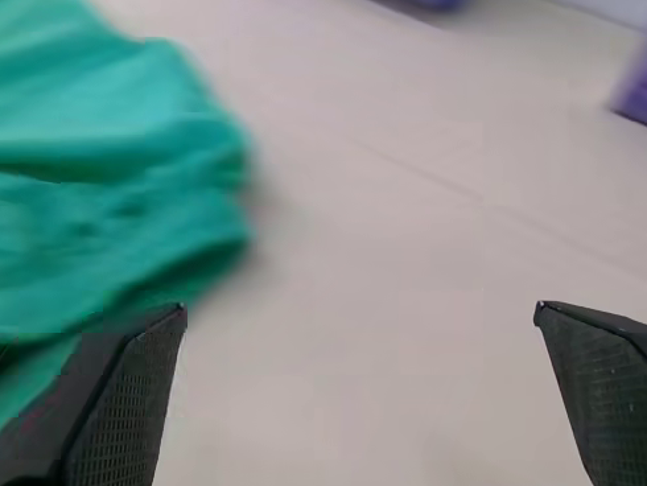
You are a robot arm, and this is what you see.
Estimate the distance from the camera to the spot at column 230, row 256.
Answer: It's about 221 mm away.
Need to know if the shorts at column 25, row 205 is further from the camera than the spot at column 547, row 287. Answer yes or no.
Answer: no
Tell me how far it is between the shorts at column 25, row 205 and the spot at column 144, row 44.
Answer: About 145 mm apart.
Of the spot at column 140, row 329 and the spot at column 181, row 226, which has the smaller depth?
Answer: Looks like the spot at column 140, row 329.
Range to the spot at column 87, row 41?
Answer: 311 mm.
Less than 200 mm between the lens and the spot at column 144, row 44? Answer yes or no.
Answer: no
Camera distance of the spot at column 143, row 227?
Answer: Estimated at 203 mm.
